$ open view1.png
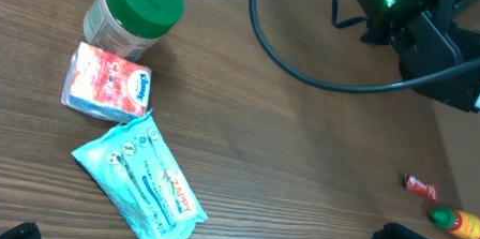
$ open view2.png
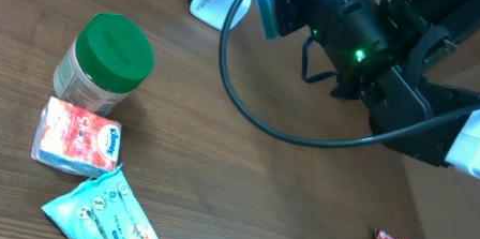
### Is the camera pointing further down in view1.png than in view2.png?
yes

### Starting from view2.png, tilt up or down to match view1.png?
down

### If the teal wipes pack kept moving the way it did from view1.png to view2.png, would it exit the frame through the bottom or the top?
the bottom

